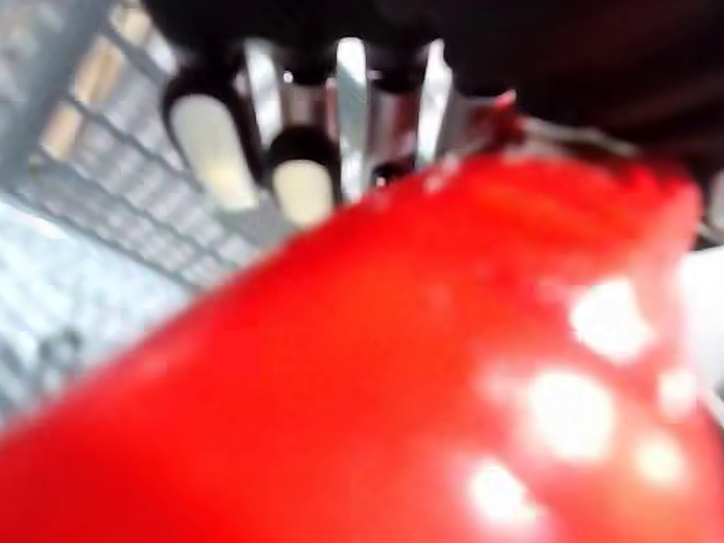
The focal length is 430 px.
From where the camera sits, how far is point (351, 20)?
0.066m

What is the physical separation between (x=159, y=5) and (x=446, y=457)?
75 millimetres

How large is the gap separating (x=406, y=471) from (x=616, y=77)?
0.053 meters

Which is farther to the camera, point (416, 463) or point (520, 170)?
point (520, 170)

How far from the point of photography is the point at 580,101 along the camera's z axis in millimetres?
60

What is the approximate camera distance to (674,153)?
0.068m

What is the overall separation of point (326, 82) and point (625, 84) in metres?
0.068

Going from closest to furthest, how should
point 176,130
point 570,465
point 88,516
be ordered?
point 88,516
point 570,465
point 176,130

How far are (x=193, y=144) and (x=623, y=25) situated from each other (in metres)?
0.080

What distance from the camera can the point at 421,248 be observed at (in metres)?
0.052

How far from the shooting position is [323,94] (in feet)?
0.350

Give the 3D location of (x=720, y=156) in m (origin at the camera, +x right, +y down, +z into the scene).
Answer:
(0.053, -0.017, 0.064)

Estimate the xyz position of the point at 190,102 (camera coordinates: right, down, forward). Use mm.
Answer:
(-33, -33, 85)

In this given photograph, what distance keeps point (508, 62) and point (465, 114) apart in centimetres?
4.0

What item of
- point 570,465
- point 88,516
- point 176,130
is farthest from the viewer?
point 176,130

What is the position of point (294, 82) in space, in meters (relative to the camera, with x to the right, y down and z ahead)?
(-0.016, -0.044, 0.102)

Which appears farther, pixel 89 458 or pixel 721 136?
pixel 721 136

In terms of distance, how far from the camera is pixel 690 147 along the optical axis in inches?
2.51

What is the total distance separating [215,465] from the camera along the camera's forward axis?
0.035 metres

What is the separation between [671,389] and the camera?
64 mm

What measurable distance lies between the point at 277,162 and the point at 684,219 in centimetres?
8.6

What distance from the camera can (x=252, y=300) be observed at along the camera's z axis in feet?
0.158
